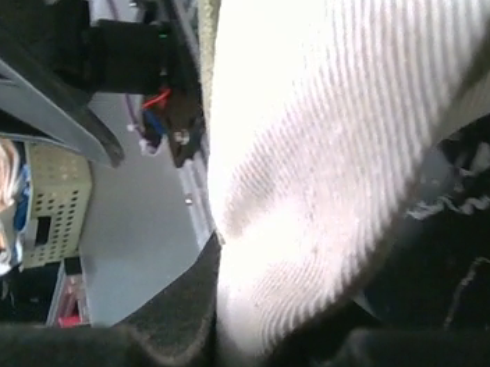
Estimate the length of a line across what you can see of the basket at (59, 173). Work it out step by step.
Actual size ≈ 7.9 cm
Opposite edges: (30, 206), (87, 208)
Size in pixels = √((87 − 30)² + (208 − 206)²) = 57 px
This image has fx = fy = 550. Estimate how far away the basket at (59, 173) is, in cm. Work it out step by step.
Depth = focal length × actual size ÷ size in pixels = 550 × 7.9 ÷ 57 = 76.2 cm
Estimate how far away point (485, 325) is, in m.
0.208
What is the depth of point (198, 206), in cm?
44.0
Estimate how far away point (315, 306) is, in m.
0.073
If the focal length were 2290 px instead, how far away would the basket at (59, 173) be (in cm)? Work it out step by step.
Depth = focal length × actual size ÷ size in pixels = 2290 × 7.9 ÷ 57 = 317.4 cm
